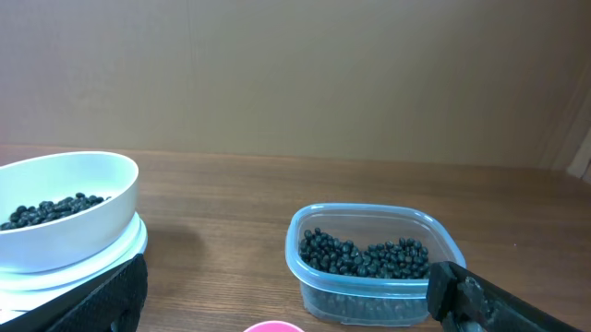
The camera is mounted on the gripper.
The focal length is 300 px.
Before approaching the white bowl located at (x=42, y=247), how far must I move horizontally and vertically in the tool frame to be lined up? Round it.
Move 0.21 metres to the left and 0.10 metres down.
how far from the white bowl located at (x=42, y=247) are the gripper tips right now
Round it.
That's about 0.27 metres.
